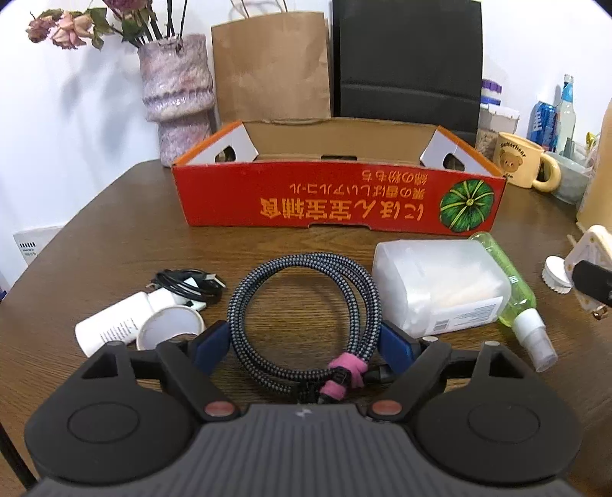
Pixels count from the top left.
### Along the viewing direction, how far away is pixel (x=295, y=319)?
about 193 millimetres

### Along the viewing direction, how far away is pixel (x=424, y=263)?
about 171 millimetres

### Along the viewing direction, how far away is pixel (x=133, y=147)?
about 552 millimetres

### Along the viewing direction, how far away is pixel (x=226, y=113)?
about 476 millimetres

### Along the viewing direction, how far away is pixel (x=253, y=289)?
about 168 millimetres

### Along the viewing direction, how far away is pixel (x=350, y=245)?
about 259 millimetres

